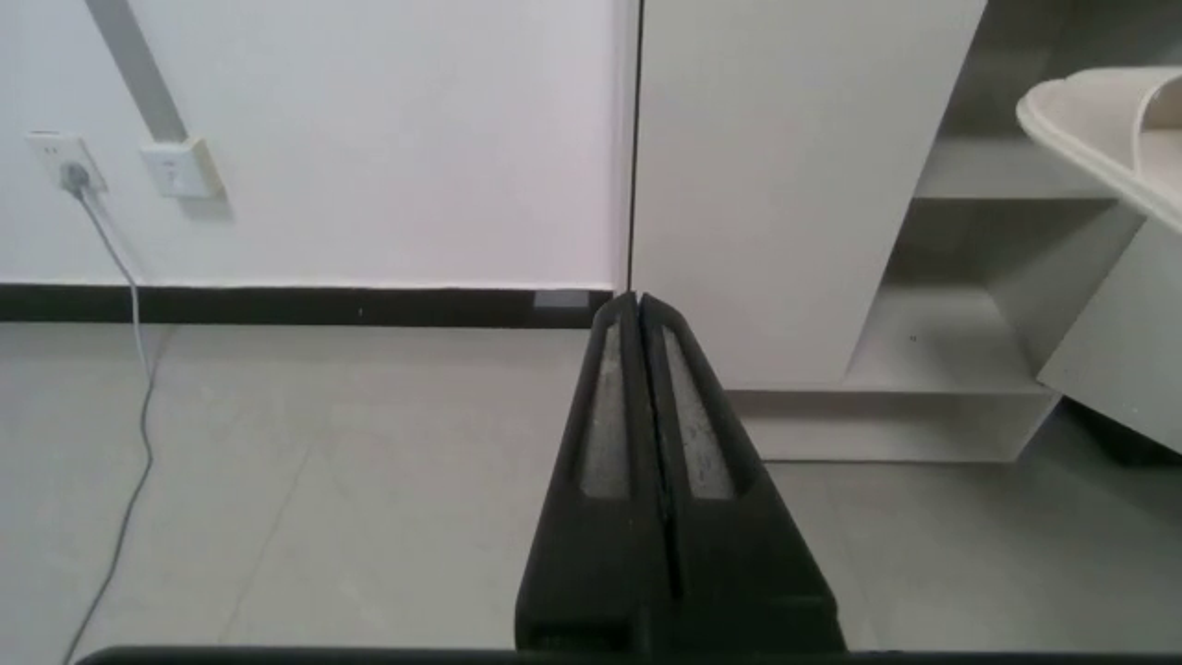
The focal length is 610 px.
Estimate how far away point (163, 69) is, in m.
0.733
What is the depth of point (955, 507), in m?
0.756
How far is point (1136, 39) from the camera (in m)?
0.578
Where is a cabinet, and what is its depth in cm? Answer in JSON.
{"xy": [795, 167], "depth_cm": 51.5}
